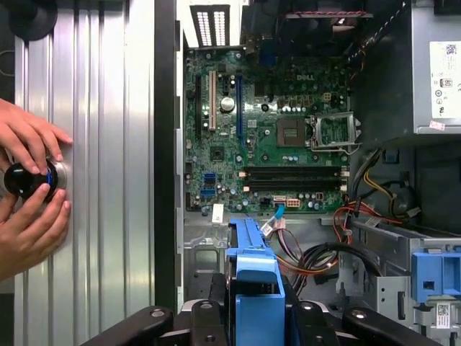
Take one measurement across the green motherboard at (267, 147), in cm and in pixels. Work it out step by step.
Physical size: about 21.5 cm
Opposite edges: (265, 211), (270, 68)
Size in the image = sqrt((270 - 265)^2 + (211 - 68)^2) = 143 px
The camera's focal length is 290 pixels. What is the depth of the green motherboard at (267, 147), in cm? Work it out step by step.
Distance from the camera = focal length * physical size / size in the image = 290 * 21.5 / 143 = 43.6 cm
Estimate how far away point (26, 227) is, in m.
0.40
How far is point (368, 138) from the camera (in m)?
0.38
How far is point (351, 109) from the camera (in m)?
0.43
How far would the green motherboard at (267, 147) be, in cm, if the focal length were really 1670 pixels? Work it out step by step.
Distance from the camera = focal length * physical size / size in the image = 1670 * 21.5 / 143 = 251.1 cm
